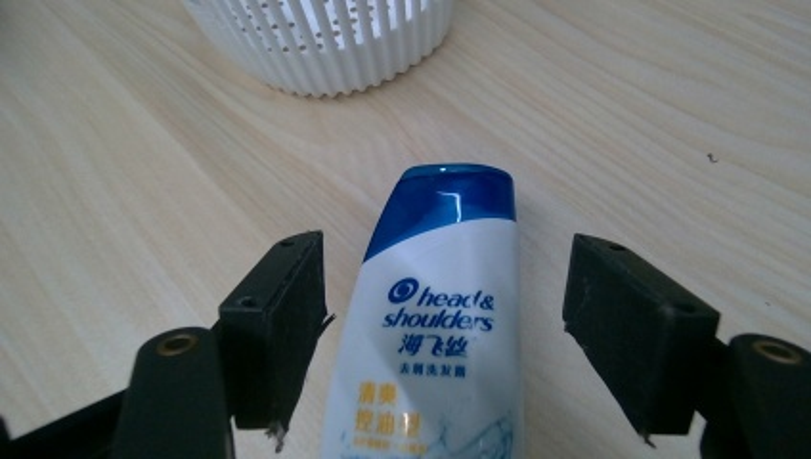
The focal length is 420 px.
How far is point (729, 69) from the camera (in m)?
0.19
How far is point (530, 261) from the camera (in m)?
0.16
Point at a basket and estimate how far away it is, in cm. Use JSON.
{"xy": [320, 46], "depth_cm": 17.1}
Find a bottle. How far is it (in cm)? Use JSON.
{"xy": [423, 402], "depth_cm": 11.4}
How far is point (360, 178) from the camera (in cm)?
18.4
